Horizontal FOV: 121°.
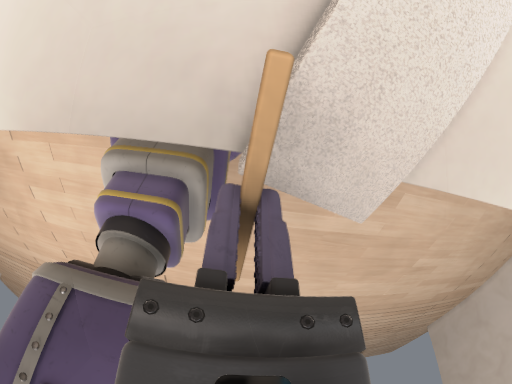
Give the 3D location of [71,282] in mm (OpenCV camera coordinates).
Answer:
(-200, 98, 197)

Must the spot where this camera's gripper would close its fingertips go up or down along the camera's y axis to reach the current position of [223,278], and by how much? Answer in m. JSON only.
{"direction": "down", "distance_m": 0.026}

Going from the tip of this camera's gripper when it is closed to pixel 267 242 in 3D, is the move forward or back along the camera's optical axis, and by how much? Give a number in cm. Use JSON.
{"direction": "back", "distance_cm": 3.3}

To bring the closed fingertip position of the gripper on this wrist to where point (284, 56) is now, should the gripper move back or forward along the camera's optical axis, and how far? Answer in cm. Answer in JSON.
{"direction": "back", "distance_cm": 5.4}

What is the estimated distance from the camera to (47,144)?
97.1 centimetres

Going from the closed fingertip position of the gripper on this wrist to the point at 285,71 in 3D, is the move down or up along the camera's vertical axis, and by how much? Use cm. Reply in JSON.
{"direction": "up", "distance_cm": 4.6}

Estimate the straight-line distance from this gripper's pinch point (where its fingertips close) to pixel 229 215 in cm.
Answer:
2.7

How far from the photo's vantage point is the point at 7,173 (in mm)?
1077

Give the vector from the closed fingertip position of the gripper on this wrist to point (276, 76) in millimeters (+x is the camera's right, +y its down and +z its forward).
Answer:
(11, -45, -49)

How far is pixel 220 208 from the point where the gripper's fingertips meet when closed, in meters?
0.03

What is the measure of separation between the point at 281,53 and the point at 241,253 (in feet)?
0.37

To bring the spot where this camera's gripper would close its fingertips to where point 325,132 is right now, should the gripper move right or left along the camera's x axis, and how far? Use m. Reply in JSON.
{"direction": "right", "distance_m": 0.048}

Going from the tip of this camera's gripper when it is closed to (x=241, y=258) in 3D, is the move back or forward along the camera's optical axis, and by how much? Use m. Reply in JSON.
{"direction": "forward", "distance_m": 0.019}

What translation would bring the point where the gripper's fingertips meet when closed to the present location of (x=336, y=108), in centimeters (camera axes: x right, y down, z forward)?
(5.3, -5.4, 0.6)

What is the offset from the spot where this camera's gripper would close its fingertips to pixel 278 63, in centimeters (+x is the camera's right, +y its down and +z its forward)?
(1.2, -4.9, -5.3)

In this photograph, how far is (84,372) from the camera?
0.422 feet

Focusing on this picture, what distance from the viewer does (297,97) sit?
13.3cm

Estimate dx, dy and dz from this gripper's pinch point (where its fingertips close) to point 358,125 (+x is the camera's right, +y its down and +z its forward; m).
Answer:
(0.070, -0.046, 0.012)
